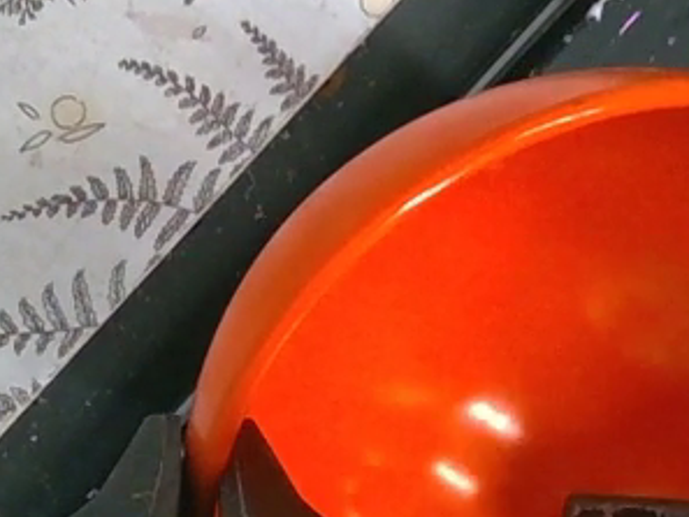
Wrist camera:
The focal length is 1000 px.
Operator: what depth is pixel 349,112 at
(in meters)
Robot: about 0.236 m
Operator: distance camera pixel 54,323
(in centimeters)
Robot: about 22.7 cm
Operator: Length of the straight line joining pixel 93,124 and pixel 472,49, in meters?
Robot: about 0.090 m
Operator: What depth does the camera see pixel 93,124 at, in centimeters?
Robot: about 21.7 cm
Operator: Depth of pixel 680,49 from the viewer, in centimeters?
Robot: about 24.8 cm
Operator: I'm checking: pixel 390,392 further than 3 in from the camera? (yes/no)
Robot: yes
